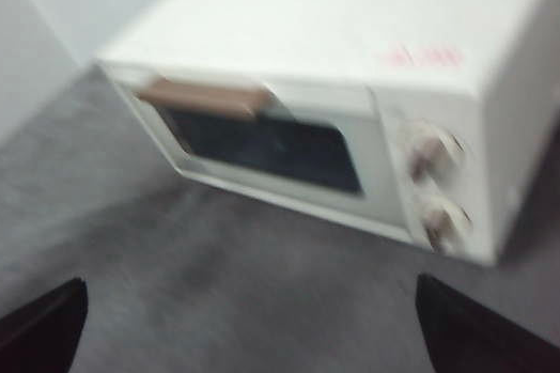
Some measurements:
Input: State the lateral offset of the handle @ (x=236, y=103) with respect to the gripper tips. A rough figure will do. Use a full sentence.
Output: Lining my fingers up with the handle @ (x=236, y=103) takes a sideways move of 1 centimetre left.
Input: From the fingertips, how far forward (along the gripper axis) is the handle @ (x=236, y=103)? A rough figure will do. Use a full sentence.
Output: Along the gripper's pointing direction, the handle @ (x=236, y=103) lies ahead of the fingertips by 23 centimetres.
